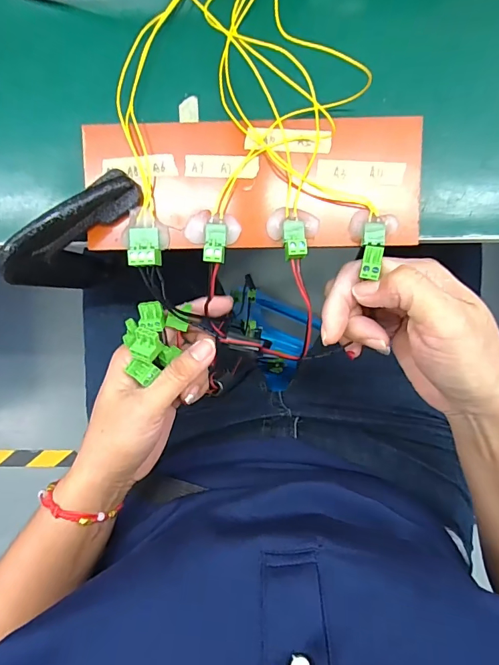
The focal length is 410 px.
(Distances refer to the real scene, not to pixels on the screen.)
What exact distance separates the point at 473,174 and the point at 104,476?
0.306m

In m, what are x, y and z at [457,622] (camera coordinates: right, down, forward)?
(0.095, 0.132, 0.187)

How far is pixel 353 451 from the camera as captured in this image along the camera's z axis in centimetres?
37.4

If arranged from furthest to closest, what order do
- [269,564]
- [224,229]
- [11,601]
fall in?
[11,601] → [224,229] → [269,564]

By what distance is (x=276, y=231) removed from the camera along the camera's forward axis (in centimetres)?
24.2

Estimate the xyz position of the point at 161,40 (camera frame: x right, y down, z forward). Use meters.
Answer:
(-0.053, -0.177, 0.250)

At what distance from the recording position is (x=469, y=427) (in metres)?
0.265

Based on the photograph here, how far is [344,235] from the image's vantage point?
0.804 ft

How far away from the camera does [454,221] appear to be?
25.2cm

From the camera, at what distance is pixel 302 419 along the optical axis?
15.55 inches

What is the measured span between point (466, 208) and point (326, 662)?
0.249 meters

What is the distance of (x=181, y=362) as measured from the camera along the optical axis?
0.288m

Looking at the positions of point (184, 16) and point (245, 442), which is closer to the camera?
point (184, 16)

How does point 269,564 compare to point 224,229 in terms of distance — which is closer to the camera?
point 269,564

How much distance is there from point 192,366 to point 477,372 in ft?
0.578

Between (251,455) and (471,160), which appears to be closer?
(471,160)

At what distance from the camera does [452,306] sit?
0.703ft

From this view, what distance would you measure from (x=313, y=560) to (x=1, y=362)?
1103 mm

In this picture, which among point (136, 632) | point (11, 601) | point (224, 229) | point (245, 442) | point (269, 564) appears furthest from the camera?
point (245, 442)

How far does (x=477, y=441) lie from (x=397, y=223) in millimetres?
152

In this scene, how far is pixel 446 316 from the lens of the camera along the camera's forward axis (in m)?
0.213

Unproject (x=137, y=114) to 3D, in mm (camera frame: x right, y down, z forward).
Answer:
(-69, -135, 254)

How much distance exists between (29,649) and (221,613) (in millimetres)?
91
